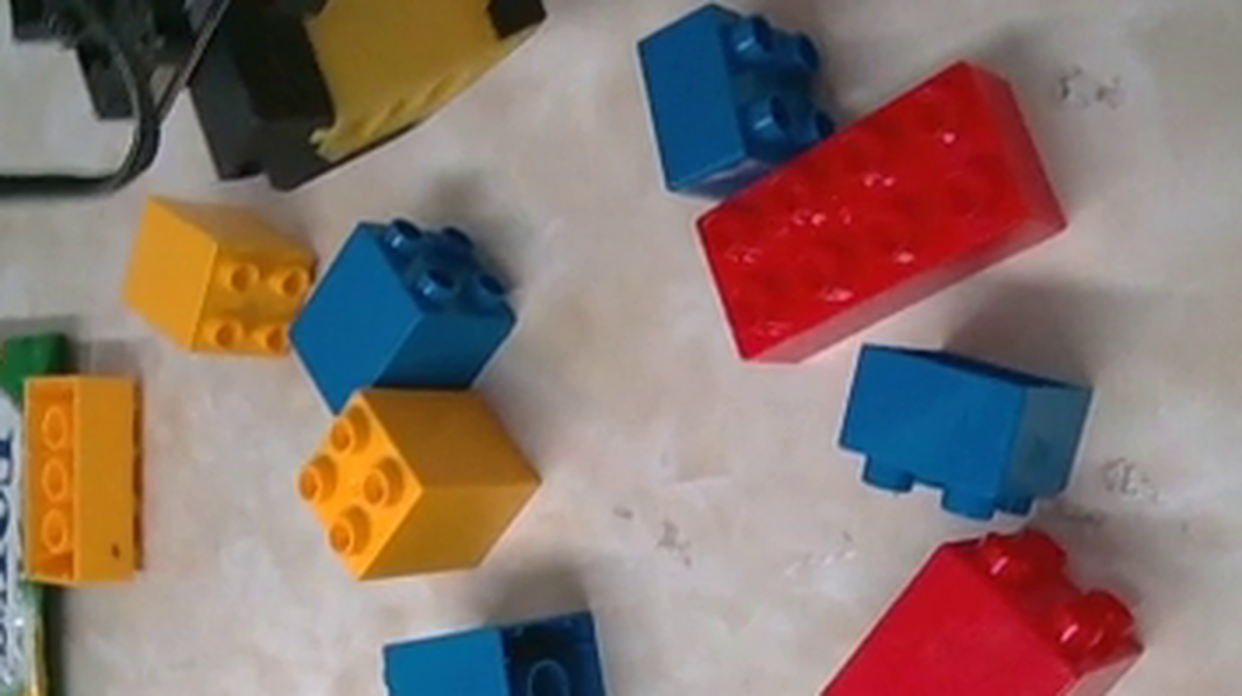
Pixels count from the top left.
Q: Suppose wrapping paper unrolled sideways across the frame reached the red lego at pixel 981,669 first and the orange lego at pixel 82,477 second. Which edge, right or left, did it start at?
A: right
Q: Approaching the orange lego at pixel 82,477 to sweep it over to the red lego at pixel 981,669: come at it from the left or right, in camera terms?
A: left
Q: Suppose you skip the red lego at pixel 981,669 except when it is farther from the camera than the orange lego at pixel 82,477. Do you skip the red lego at pixel 981,669?
A: yes
